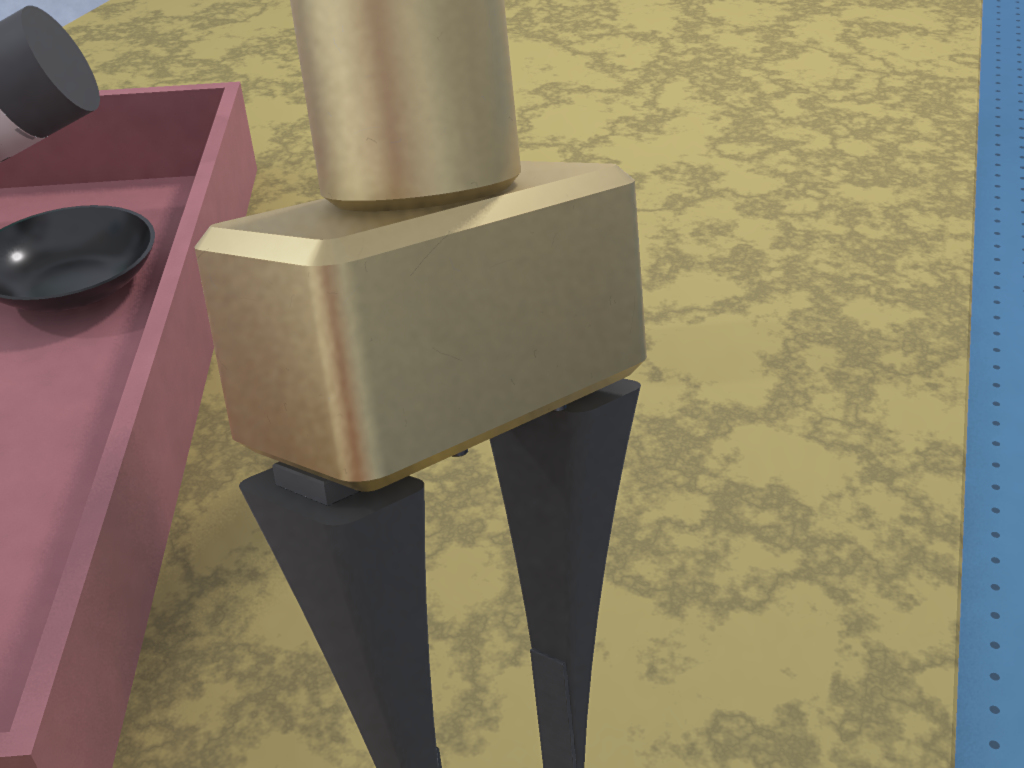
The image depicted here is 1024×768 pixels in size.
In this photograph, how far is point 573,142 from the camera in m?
0.932

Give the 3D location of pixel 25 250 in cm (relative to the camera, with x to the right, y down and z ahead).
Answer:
(-34.3, -9.4, 79.1)

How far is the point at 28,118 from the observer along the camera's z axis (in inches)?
28.97

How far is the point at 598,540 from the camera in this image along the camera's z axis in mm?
318

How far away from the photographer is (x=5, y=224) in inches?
33.46

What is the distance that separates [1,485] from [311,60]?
455 mm

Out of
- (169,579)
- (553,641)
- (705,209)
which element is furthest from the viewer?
(705,209)

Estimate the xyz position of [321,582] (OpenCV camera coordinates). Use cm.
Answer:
(-4.4, 4.6, 26.1)

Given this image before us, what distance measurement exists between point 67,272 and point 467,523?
15.02 inches

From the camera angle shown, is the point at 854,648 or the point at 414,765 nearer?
the point at 414,765

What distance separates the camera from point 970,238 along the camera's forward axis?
78.8 centimetres

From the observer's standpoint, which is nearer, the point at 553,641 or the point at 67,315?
the point at 553,641

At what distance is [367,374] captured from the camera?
232 mm

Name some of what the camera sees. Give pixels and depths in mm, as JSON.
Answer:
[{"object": "bowl", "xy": [71, 256], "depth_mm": 800}]

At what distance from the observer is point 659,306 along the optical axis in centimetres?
73.5

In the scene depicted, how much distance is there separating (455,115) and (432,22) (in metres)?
0.020

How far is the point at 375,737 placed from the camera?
0.945ft

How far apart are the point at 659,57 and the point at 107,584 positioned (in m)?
0.775
